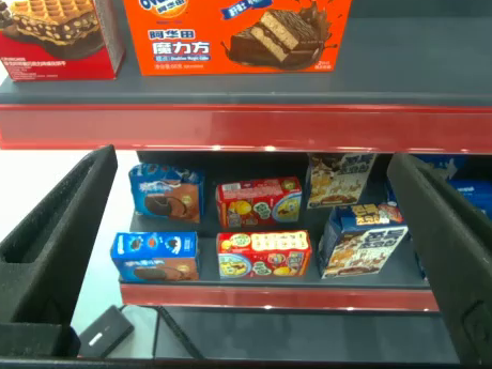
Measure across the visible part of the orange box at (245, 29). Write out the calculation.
Physical size ≈ 15.5 cm
Endpoints: (132, 29), (343, 29)
Size in the image = 343 − 132 = 211 px
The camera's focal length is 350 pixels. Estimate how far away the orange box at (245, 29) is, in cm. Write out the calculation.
Distance = focal length × physical size / size in the image = 350 × 15.5 / 211 = 25.7 cm
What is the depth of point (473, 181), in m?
0.540
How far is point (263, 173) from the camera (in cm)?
61.3
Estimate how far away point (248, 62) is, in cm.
27.2
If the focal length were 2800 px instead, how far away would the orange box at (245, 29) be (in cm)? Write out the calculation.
Distance = focal length × physical size / size in the image = 2800 × 15.5 / 211 = 205.7 cm
